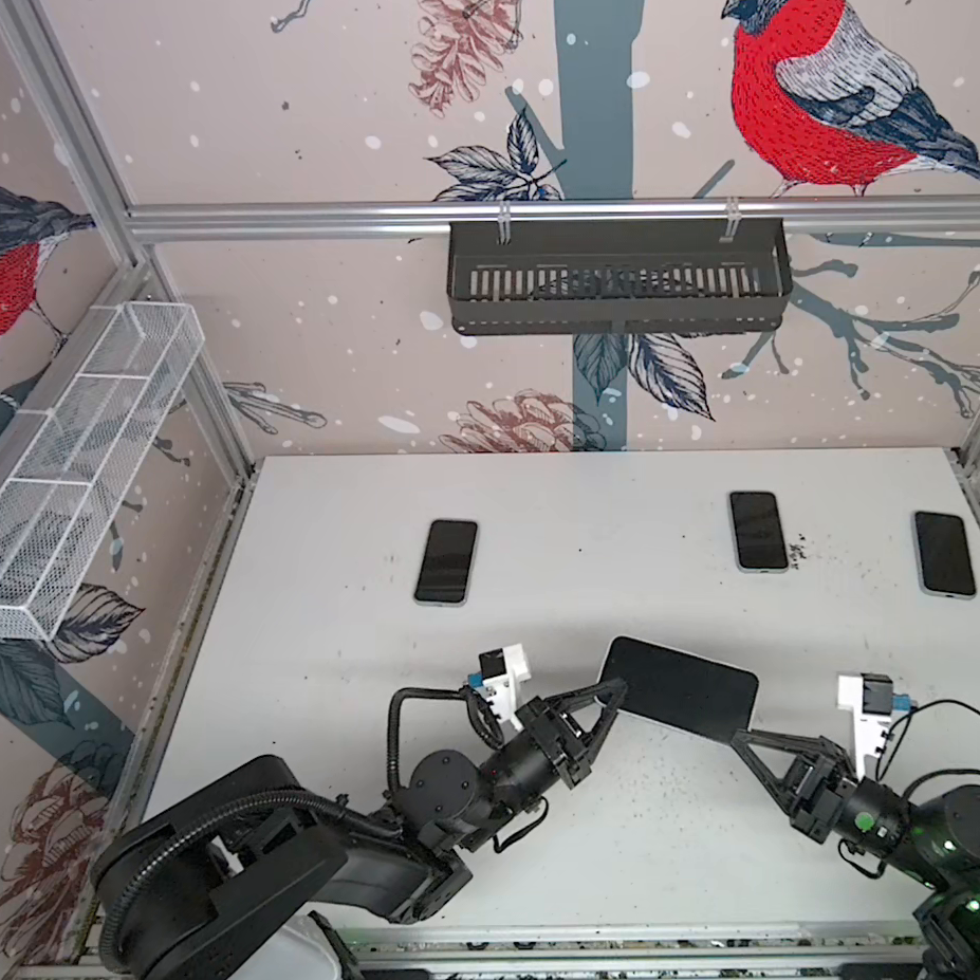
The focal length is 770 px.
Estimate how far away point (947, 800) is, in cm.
59.8
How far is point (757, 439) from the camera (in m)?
1.274
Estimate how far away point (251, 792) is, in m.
0.494
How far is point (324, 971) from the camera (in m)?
0.618
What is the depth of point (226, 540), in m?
1.221
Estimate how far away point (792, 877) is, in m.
0.838
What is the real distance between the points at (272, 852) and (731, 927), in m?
0.542
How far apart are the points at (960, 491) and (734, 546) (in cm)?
39.5
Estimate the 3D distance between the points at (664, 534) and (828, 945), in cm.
56.1
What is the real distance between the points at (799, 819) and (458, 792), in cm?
28.9
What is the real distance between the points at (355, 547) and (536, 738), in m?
0.566
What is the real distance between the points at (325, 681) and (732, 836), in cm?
53.7
